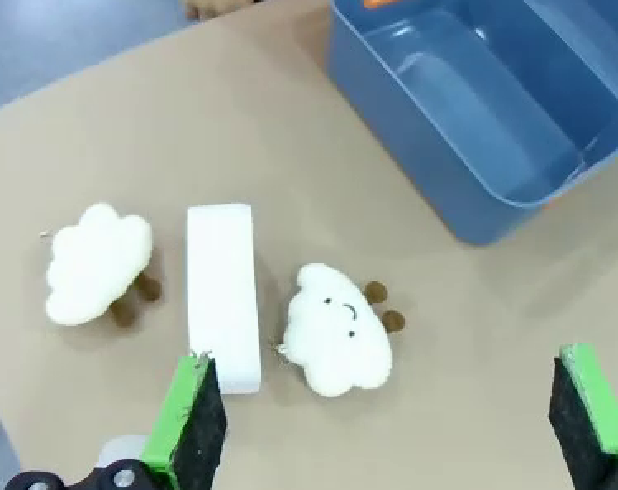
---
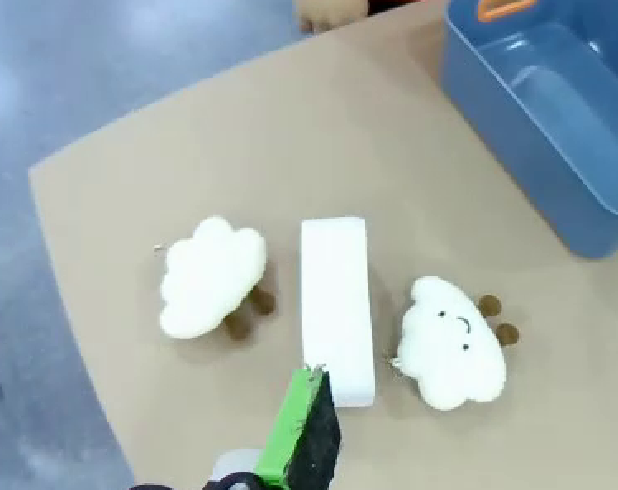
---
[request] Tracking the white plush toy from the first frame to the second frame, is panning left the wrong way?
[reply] Yes
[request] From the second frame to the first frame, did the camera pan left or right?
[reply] Right
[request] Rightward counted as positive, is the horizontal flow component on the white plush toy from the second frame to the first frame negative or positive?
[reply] Negative
